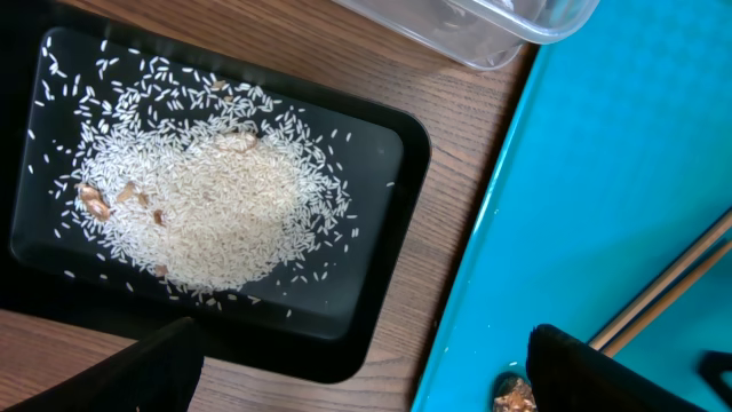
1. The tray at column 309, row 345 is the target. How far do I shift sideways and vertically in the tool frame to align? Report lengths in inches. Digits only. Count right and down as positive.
[-1.7, 5.7]
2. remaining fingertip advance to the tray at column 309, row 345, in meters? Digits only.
0.134
